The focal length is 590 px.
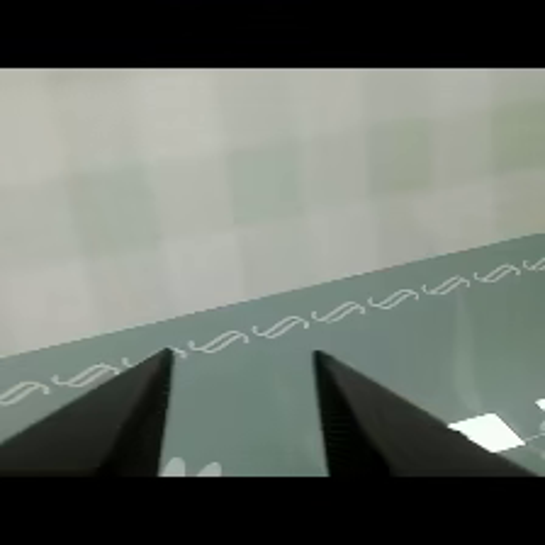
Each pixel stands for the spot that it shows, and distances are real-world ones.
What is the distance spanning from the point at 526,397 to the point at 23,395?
299mm

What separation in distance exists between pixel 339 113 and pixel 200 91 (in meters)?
0.074

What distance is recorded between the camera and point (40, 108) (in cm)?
26.7

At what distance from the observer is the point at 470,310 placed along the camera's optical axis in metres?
0.350

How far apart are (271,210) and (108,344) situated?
0.108 metres

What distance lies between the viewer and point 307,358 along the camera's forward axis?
325 mm

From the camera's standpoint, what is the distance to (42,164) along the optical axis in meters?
0.271

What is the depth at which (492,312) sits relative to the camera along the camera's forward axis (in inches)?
13.94

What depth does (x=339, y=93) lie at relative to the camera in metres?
0.306

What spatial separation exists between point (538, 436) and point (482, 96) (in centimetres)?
21.8

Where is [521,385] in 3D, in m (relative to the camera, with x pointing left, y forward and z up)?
(-0.169, 0.368, -0.065)

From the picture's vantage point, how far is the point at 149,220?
289 millimetres

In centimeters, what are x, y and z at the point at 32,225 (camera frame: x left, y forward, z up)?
(10.4, 27.4, 2.7)

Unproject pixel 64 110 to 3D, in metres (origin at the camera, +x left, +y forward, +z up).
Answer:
(0.087, 0.270, 0.079)

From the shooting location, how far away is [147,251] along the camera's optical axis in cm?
29.1

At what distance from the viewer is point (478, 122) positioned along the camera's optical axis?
33.2 cm

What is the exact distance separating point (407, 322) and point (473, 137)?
0.112 meters

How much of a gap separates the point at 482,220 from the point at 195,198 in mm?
171
